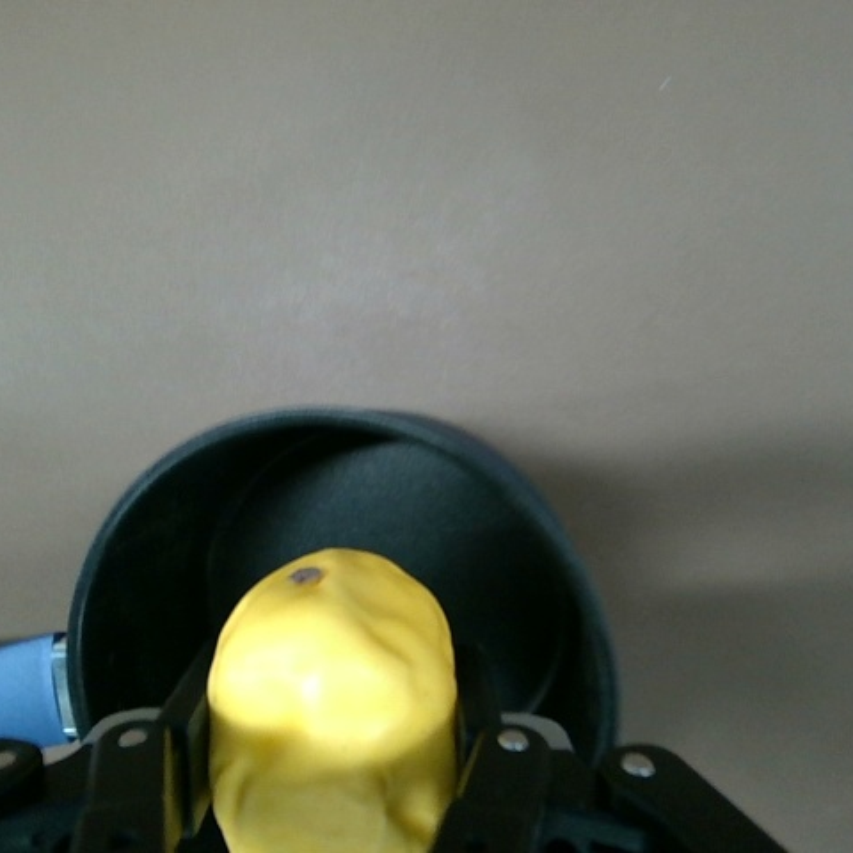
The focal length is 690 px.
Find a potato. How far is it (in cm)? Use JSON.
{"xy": [334, 686], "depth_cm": 11.9}
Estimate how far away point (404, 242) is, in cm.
27.9
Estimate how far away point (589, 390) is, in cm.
26.7
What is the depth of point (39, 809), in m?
0.105
